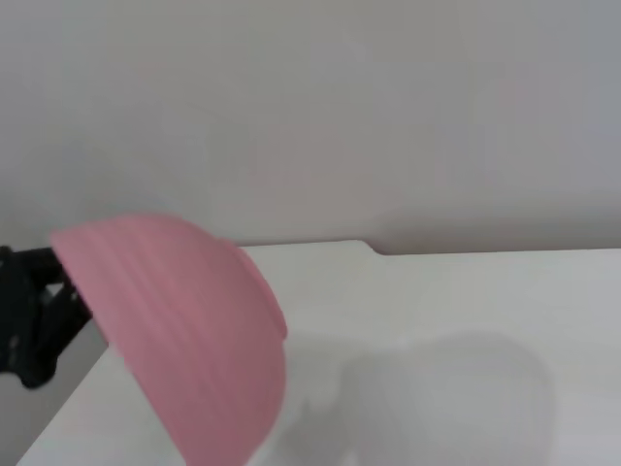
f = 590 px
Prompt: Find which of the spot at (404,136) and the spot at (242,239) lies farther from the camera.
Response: The spot at (242,239)

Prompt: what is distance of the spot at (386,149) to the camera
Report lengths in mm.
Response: Roughly 523 millimetres

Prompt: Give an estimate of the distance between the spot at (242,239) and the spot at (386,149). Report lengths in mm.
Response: Roughly 271 millimetres

